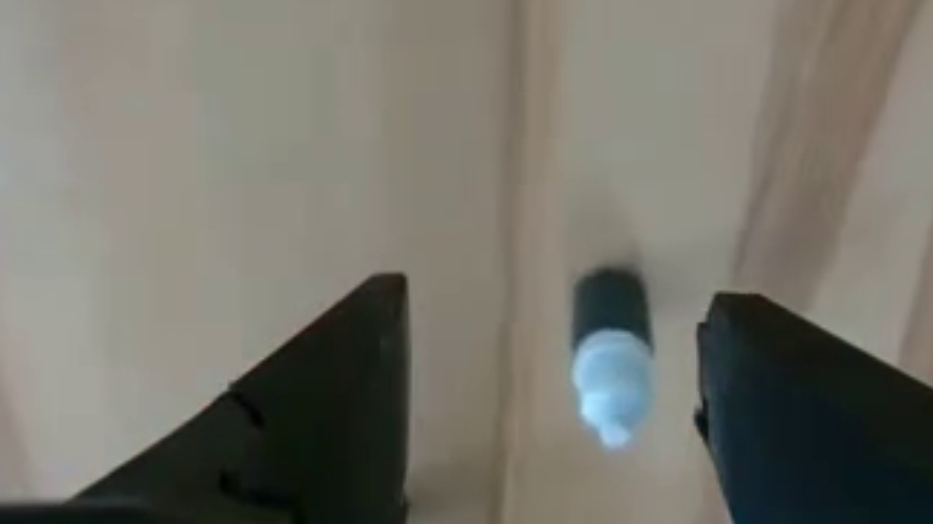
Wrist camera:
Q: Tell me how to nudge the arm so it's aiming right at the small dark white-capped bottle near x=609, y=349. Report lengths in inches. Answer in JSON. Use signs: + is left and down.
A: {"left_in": -0.7, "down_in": 2.2}
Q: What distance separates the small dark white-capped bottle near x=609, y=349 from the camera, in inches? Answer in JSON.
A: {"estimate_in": 8.2}
